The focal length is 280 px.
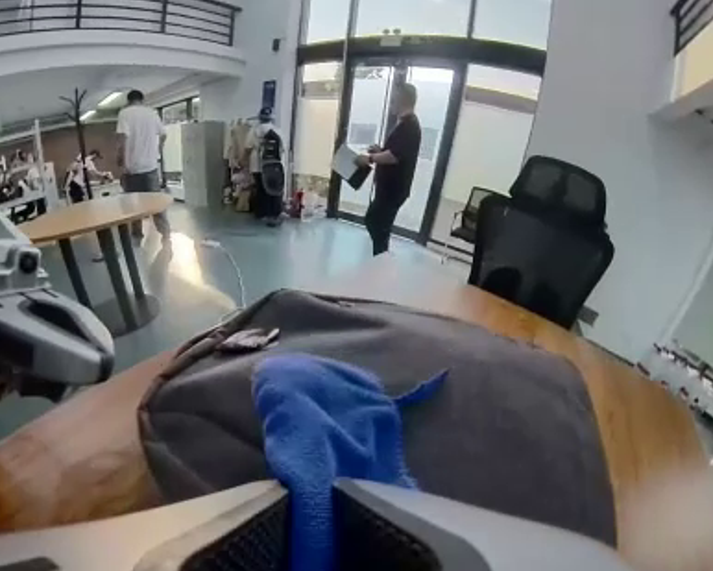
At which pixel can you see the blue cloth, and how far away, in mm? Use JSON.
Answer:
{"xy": [320, 414], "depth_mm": 110}

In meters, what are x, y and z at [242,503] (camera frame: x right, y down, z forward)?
(-0.035, 0.068, 0.066)

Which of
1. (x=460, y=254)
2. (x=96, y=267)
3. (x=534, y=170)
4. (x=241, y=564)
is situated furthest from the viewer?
(x=460, y=254)

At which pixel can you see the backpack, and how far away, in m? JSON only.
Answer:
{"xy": [495, 396], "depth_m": 0.169}

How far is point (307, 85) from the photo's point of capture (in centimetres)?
432.3

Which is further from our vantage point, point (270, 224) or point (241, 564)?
point (270, 224)

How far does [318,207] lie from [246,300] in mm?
3017

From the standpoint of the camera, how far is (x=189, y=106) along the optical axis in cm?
495.2

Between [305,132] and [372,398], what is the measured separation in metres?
5.301

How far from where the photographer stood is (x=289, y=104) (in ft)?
14.567

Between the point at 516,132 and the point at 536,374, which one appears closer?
the point at 536,374

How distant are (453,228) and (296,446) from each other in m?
3.878

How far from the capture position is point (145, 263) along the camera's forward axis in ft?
7.808

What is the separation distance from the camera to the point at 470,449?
13.7cm

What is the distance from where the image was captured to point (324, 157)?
4588 mm

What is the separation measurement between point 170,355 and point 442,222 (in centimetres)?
404.4

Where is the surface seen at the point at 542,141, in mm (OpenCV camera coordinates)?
(2057, -1646, 2816)

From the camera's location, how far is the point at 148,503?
163 mm

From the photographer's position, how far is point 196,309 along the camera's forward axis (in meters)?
1.807
